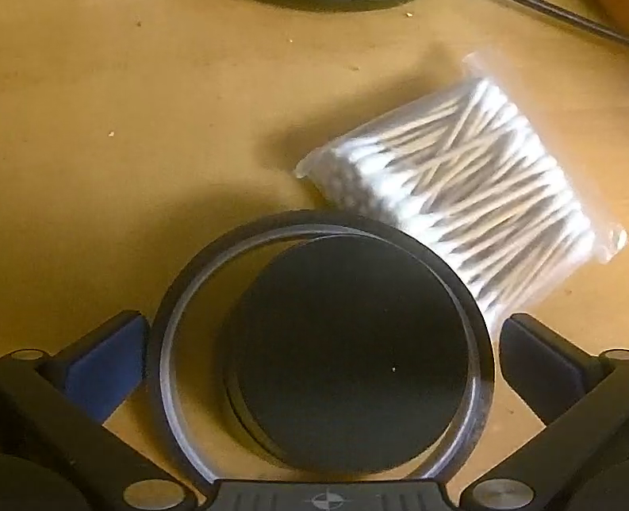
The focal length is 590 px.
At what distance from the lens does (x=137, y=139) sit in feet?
0.59

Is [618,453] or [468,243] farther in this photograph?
[468,243]

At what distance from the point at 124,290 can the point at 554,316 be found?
5.74 inches

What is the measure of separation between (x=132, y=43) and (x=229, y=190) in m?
0.07

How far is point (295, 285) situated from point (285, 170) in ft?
0.21

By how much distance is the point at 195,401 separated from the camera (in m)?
0.16

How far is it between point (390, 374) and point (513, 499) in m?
0.07

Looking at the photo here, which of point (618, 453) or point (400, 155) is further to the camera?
point (400, 155)

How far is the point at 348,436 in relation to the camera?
127 mm

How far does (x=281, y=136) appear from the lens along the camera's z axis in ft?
0.64

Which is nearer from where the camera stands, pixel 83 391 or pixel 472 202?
pixel 83 391

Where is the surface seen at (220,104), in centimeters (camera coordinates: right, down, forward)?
(-3.2, -5.0, 19.1)

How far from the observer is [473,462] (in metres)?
0.17

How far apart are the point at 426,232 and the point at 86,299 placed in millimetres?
100

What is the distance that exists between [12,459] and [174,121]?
0.454 ft

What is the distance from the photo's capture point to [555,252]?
0.612 feet

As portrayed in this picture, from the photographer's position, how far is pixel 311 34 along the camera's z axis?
0.689 ft

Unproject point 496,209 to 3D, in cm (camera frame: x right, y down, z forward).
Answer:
(5.8, -1.4, 18.1)

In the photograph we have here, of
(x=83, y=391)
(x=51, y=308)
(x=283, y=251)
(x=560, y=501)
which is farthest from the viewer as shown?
(x=51, y=308)

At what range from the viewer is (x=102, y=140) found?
6.94 inches

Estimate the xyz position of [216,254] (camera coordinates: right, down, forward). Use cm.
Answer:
(-2.5, 0.0, 14.8)

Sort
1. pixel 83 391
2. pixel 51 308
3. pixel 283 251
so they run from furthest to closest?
1. pixel 51 308
2. pixel 283 251
3. pixel 83 391

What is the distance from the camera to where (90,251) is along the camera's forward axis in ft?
0.54
